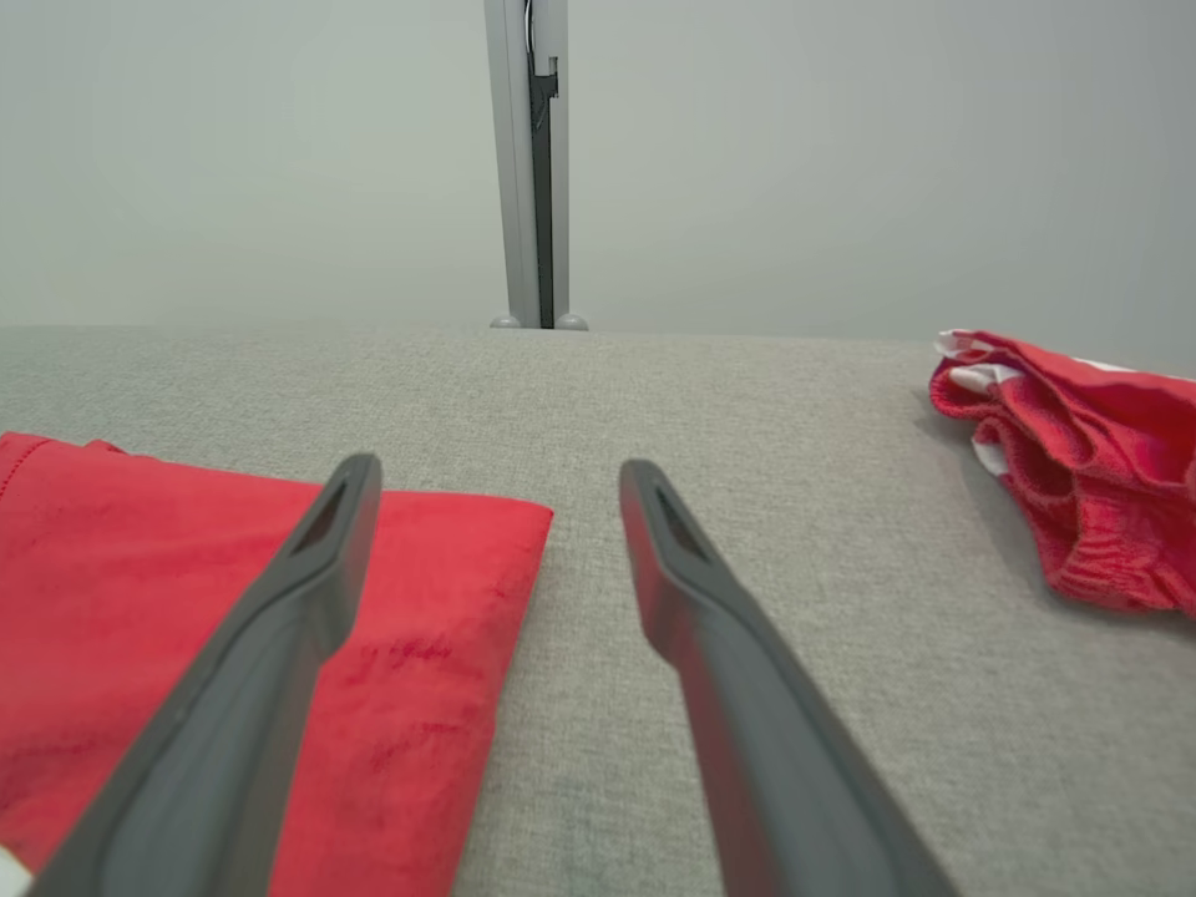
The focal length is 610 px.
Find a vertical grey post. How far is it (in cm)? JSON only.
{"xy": [512, 113], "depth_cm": 60.7}
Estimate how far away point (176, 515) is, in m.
0.21
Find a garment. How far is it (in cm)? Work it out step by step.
Pixel: (1149, 462)
Edge pixels: (1096, 604), (1152, 374)
Span in pixels = √((1152 - 1096)² + (604 - 374)²) = 237 px
Actual span ≈ 7.2 cm
Depth = focal length · actual span / span in pixels = 610 · 7.2 / 237 = 18.5 cm
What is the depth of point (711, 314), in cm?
67.7
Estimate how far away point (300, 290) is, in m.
0.76
